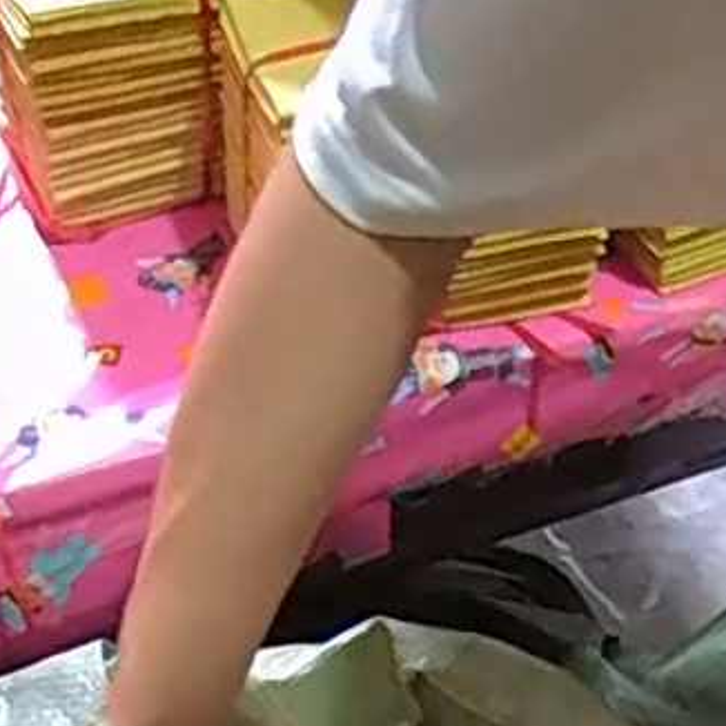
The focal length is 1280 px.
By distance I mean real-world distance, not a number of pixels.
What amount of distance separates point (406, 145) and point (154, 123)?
1.111 ft

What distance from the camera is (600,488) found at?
0.742 metres

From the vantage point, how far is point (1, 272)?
2.266 ft

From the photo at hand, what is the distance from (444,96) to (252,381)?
9.8cm

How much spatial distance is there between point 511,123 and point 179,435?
0.432ft

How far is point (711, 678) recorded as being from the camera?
102.3cm

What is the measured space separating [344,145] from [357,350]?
0.061 meters

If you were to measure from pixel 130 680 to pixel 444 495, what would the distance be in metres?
0.316

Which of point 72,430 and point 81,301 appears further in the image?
point 81,301

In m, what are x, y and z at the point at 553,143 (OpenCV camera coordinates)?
(0.051, -0.059, 0.351)

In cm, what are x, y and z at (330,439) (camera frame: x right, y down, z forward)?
(-1.0, 2.3, 38.7)

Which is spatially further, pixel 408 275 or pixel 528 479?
pixel 528 479

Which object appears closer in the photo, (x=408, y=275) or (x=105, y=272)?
(x=408, y=275)

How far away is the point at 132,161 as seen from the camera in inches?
26.49

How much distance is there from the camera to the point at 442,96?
342mm

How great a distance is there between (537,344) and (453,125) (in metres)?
0.301

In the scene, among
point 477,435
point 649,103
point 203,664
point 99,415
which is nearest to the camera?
point 649,103

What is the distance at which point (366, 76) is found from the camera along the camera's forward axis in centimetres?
35.4

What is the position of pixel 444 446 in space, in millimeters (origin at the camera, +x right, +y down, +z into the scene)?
(40, 42, 643)

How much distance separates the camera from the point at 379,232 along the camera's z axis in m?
0.370

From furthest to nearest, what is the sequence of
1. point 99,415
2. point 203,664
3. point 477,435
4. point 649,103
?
point 477,435, point 99,415, point 203,664, point 649,103

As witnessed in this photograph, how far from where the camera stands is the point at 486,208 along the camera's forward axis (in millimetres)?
366

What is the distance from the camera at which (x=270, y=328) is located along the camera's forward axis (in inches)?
14.73
